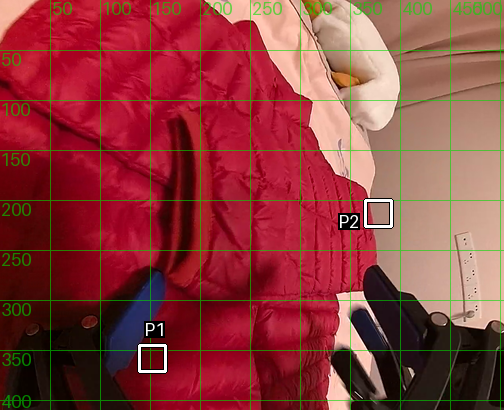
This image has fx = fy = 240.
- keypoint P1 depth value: 3.7 inches
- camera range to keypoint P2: 45.3 inches
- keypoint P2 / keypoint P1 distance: 50.1 inches
